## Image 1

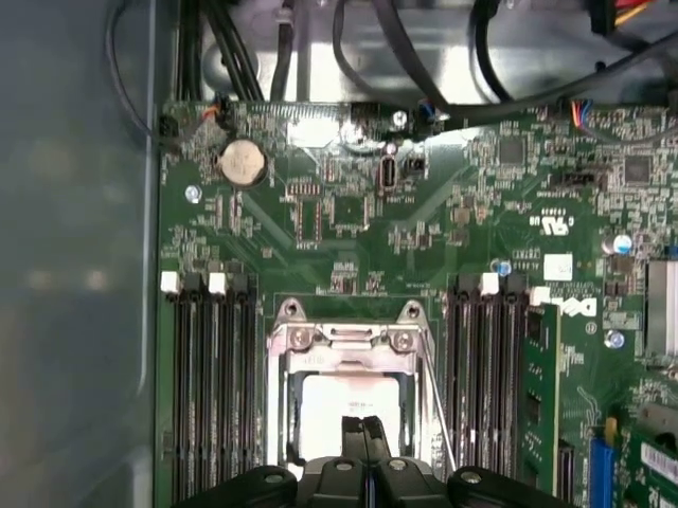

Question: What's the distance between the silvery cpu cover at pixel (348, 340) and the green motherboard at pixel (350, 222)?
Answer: about 0.053m

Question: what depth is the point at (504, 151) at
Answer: about 0.192m

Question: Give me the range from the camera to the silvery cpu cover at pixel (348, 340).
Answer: about 0.187m

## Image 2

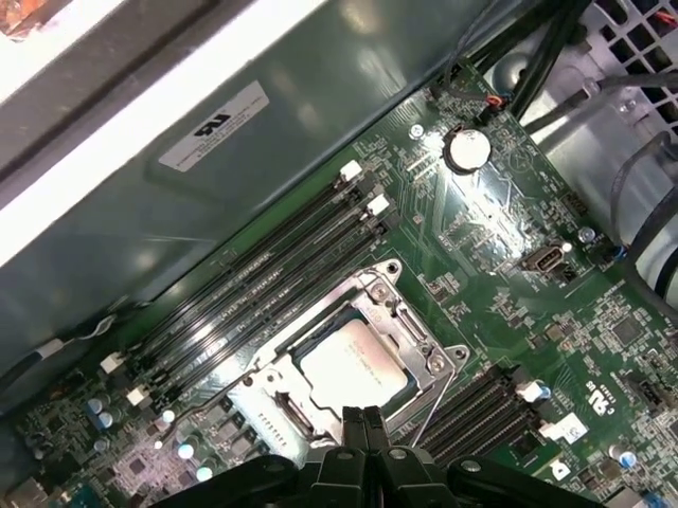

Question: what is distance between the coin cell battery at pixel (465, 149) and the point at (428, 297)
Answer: about 0.076m

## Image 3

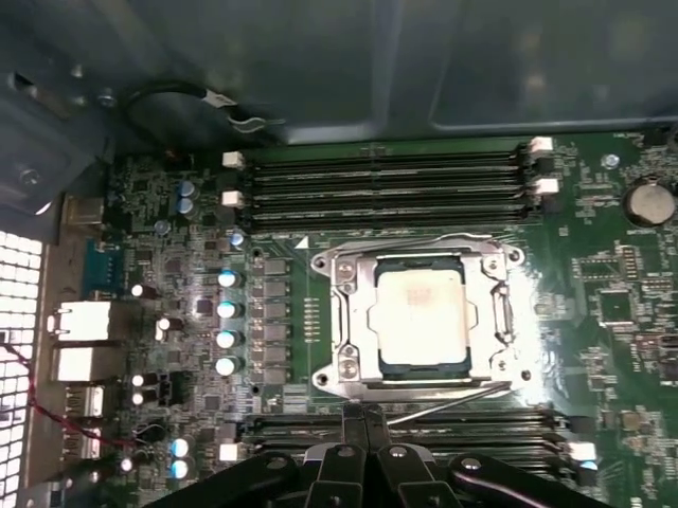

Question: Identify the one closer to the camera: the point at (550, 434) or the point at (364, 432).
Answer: the point at (364, 432)

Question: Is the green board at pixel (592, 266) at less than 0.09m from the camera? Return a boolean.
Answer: false

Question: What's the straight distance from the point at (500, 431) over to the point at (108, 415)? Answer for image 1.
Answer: about 0.166m

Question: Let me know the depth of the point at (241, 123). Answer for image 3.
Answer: about 0.197m

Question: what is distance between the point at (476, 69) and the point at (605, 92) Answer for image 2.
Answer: about 0.076m

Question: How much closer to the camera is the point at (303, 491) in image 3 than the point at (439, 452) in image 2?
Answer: 0.107m

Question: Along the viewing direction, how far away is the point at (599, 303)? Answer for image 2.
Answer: about 0.212m

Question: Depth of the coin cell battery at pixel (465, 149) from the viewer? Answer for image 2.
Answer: about 0.205m

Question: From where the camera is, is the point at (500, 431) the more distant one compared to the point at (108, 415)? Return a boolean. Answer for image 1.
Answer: true

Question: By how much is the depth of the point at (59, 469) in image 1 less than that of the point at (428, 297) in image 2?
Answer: 0.080m

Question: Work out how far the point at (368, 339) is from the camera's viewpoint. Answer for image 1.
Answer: about 0.187m

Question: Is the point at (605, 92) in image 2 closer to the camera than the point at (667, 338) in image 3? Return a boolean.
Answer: false

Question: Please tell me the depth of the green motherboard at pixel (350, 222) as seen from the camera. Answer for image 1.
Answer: about 0.193m

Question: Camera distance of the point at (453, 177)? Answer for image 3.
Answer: about 0.208m

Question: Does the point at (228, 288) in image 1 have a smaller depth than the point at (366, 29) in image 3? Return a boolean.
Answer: false

